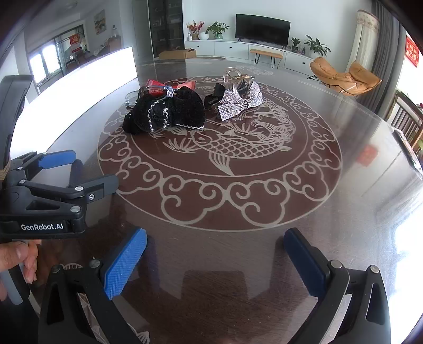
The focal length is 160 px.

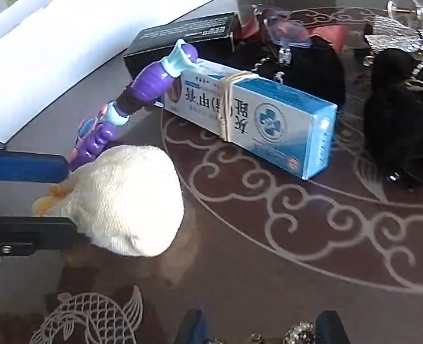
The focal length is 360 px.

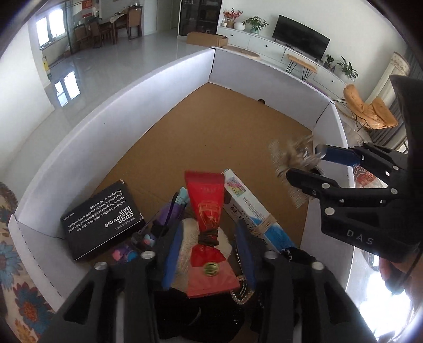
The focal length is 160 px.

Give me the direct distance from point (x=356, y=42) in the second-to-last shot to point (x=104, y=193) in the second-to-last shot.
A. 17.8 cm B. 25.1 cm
B. 25.1 cm
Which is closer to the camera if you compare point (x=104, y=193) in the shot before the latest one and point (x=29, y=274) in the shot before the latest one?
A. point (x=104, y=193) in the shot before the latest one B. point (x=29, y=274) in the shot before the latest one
A. point (x=104, y=193) in the shot before the latest one
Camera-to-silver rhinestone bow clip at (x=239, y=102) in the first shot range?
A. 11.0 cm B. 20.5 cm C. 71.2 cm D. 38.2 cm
B. 20.5 cm
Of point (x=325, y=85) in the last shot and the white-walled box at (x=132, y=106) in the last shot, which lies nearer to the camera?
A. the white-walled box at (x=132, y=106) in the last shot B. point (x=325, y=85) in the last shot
A. the white-walled box at (x=132, y=106) in the last shot
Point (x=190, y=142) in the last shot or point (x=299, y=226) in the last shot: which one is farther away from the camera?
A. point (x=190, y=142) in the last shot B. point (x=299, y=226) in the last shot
A. point (x=190, y=142) in the last shot
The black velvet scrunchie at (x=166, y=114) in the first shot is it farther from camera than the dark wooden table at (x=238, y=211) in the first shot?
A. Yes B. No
A. Yes
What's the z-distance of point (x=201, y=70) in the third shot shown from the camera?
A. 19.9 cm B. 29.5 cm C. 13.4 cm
B. 29.5 cm
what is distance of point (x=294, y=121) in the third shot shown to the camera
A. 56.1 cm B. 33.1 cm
B. 33.1 cm
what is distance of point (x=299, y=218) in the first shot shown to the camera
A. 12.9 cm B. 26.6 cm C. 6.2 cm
A. 12.9 cm
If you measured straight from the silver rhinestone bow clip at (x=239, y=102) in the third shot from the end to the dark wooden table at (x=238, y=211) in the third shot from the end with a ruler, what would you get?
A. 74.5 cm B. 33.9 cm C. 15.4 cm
C. 15.4 cm
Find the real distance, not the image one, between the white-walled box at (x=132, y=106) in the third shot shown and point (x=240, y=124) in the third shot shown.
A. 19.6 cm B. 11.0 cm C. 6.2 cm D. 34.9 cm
A. 19.6 cm
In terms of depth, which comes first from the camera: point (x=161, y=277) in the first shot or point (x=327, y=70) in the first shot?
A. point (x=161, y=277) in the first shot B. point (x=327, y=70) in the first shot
A. point (x=161, y=277) in the first shot
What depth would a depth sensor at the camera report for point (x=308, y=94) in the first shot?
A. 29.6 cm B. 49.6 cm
A. 29.6 cm
